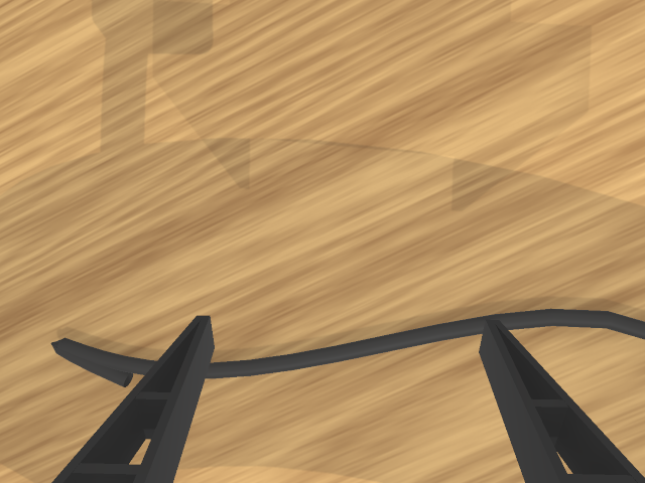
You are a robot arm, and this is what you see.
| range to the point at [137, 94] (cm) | 20 |
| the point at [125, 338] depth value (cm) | 19 |
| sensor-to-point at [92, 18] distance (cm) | 20 |
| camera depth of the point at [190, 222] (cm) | 19 |
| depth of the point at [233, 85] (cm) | 19 |
